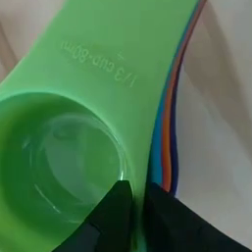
camera range to pixel (9, 250):
4in
camera depth of pixel (208, 230):
3in
the green cup at (51, 175) camera depth:
5in
lens-to-pixel (39, 220) distance:
5in
pixel (195, 151) depth from viewpoint:
7in
pixel (196, 64) z distance from camera:
7in
pixel (140, 31) distance from viewpoint:
4in
